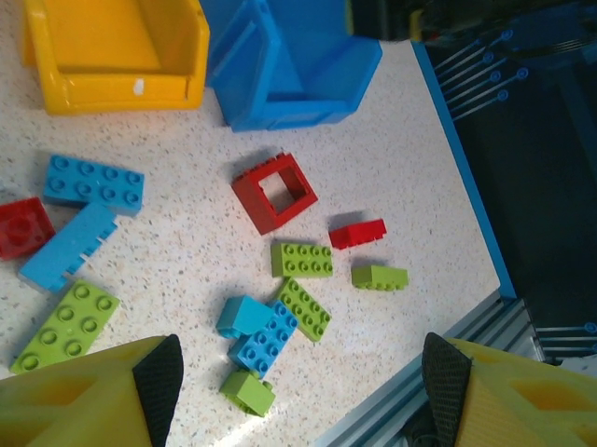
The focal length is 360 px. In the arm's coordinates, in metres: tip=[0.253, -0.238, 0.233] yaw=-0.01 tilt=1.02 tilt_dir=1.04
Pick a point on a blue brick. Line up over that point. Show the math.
Blue brick: pixel (77, 183)
Where the gripper would land: (110, 356)
Offset right in the picture ~ -0.045 m
Offset up in the picture ~ 0.116 m
Picture right, in the arm's axes = (cos(yaw), sin(yaw)) = (cos(-0.01), sin(-0.01)) = (1.000, -0.010)
Picture up, in the arm's axes = (-sin(yaw), cos(yaw)) = (0.010, 1.000)
Move = offset right * picture right + offset up * picture up = -0.045 * (1.000, -0.010) + 0.116 * (0.010, 1.000) = (-0.044, 0.116) m
New position = tip + move = (0.253, -0.238) + (-0.044, 0.116) = (0.209, -0.122) m
Distance to move = sqrt((-0.044)**2 + 0.116**2) = 0.124 m
Lined up to begin with (within 0.02 m)? 0.124 >= 0.02, so no
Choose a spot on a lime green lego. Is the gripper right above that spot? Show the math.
Lime green lego: pixel (254, 396)
Where the gripper would land: (110, 356)
Offset right in the picture ~ 0.101 m
Offset up in the picture ~ -0.028 m
Picture right, in the arm's axes = (cos(yaw), sin(yaw)) = (cos(-0.01), sin(-0.01)) = (1.000, -0.010)
Picture up, in the arm's axes = (-sin(yaw), cos(yaw)) = (0.010, 1.000)
Move = offset right * picture right + offset up * picture up = 0.101 * (1.000, -0.010) + (-0.028) * (0.010, 1.000) = (0.101, -0.029) m
New position = tip + move = (0.253, -0.238) + (0.101, -0.029) = (0.354, -0.267) m
Distance to move = sqrt(0.101**2 + (-0.029)**2) = 0.105 m
Lined up (within 0.02 m)? 0.105 >= 0.02, so no
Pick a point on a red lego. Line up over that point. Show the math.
Red lego: pixel (268, 219)
Where the gripper would land: (110, 356)
Offset right in the picture ~ 0.109 m
Offset up in the picture ~ 0.122 m
Picture right, in the arm's axes = (cos(yaw), sin(yaw)) = (cos(-0.01), sin(-0.01)) = (1.000, -0.010)
Picture up, in the arm's axes = (-sin(yaw), cos(yaw)) = (0.010, 1.000)
Move = offset right * picture right + offset up * picture up = 0.109 * (1.000, -0.010) + 0.122 * (0.010, 1.000) = (0.110, 0.121) m
New position = tip + move = (0.253, -0.238) + (0.110, 0.121) = (0.363, -0.117) m
Distance to move = sqrt(0.110**2 + 0.121**2) = 0.164 m
Lined up to begin with (within 0.02 m)? 0.164 >= 0.02, so no
